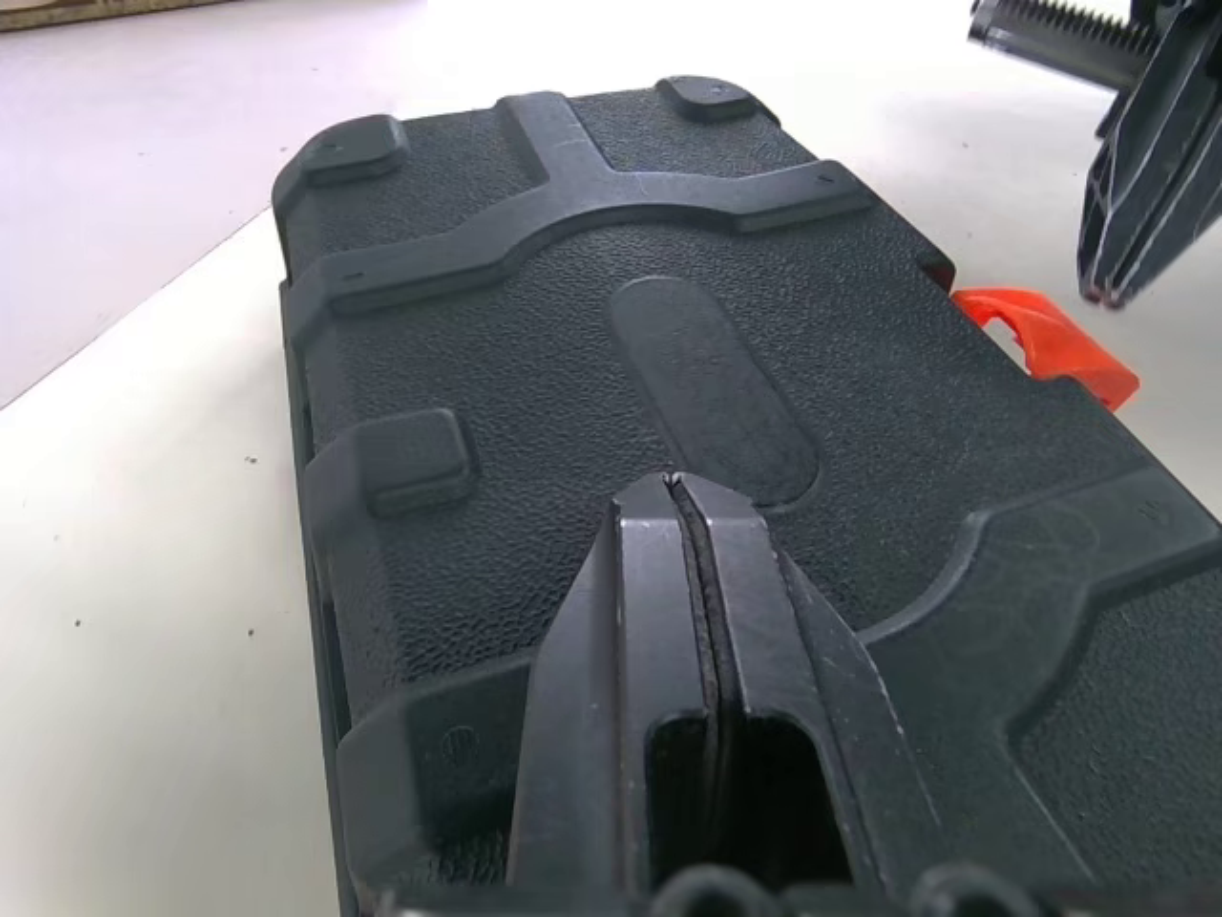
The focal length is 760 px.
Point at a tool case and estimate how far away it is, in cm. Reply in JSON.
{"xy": [711, 554], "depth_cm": 7.3}
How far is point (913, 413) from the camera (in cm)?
12.7
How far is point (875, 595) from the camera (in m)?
0.104
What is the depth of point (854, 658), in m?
0.065
